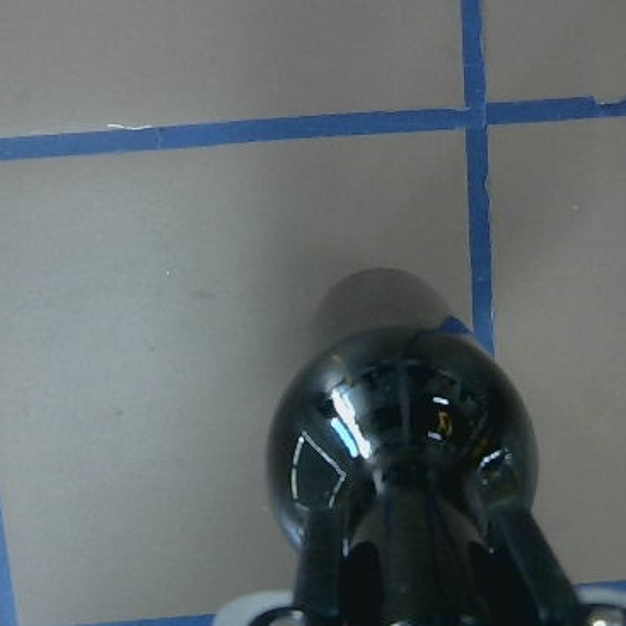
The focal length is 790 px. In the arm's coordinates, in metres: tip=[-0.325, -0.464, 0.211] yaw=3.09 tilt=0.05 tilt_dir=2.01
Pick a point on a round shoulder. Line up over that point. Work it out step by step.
Round shoulder: pixel (396, 427)
Where the gripper would land: (373, 327)
Offset right in the image ≈ -0.003 m
Offset up in the image ≈ 0.016 m (measured parallel to the ground, though from here the point appears below the landing spot)
Image right, in the arm's axes = (cos(yaw), sin(yaw)) = (cos(3.09), sin(3.09)) = (-0.999, 0.052)
Image up, in the arm's axes = (-sin(yaw), cos(yaw)) = (-0.052, -0.999)
Move = offset right × image right + offset up × image up = -0.003 × (-0.999, 0.052) + 0.016 × (-0.052, -0.999) = (0.002, -0.016) m
Target = tip + move = (-0.325, -0.464) + (0.002, -0.016) = (-0.323, -0.480) m
Length of the move = √(0.002² + (-0.016)²) = 0.016 m
Lined up before the move (within 0.02 m)? 0.016 < 0.02, so yes
